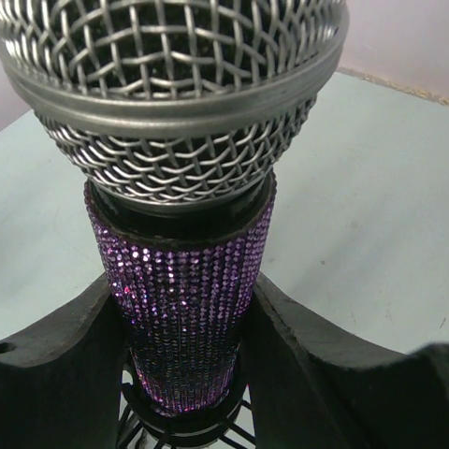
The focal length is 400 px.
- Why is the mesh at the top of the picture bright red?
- It isn't red; the mesh is silver.
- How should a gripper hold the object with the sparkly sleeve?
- Grip it firmly but gently around the sleeve, taking care not to scrape off the rhinestones or dent the mesh.
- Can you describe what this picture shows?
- A microphone with a silver mesh head and a purple rhinestone-covered body is held between black gripper fingers above a pale surface.
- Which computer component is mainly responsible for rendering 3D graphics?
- The GPU (graphics processing unit)
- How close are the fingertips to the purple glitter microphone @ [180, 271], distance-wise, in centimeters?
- Looks like 7.2 cm.
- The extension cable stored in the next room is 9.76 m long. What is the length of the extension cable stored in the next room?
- 9.76 m
